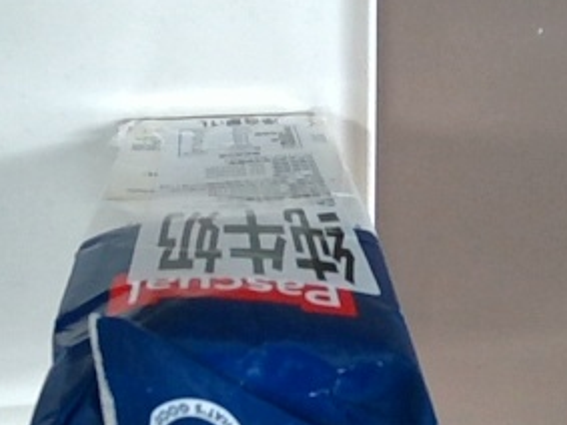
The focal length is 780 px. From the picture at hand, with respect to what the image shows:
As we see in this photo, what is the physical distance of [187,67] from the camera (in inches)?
10.90

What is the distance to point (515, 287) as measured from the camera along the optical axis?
33.2 cm

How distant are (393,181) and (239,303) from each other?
0.174 m

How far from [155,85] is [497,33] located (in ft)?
0.415

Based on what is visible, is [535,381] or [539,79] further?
[535,381]

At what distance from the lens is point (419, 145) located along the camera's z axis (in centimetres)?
30.2

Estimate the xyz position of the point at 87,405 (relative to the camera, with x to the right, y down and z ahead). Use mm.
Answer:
(-31, 31, 122)

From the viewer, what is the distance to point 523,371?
35.1cm

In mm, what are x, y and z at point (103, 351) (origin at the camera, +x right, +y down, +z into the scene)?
(-30, 23, 128)

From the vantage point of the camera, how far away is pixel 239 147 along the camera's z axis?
252 mm

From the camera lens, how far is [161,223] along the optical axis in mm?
184

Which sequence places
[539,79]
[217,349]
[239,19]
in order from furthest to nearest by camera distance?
1. [539,79]
2. [239,19]
3. [217,349]

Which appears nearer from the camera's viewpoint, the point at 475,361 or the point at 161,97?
the point at 161,97

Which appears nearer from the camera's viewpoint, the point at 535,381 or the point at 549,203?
the point at 549,203

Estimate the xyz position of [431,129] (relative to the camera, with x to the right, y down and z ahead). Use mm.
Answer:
(57, -32, 300)

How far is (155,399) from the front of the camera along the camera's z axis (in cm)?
12.3

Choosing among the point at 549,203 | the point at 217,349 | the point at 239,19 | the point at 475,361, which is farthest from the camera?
the point at 475,361

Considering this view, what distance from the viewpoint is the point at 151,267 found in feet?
0.521

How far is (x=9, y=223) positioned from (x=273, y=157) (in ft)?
0.377

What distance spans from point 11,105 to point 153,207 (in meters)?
0.108

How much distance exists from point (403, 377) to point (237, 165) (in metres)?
0.114

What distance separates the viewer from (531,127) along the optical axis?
0.303 m

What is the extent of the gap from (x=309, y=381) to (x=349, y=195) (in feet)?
0.287
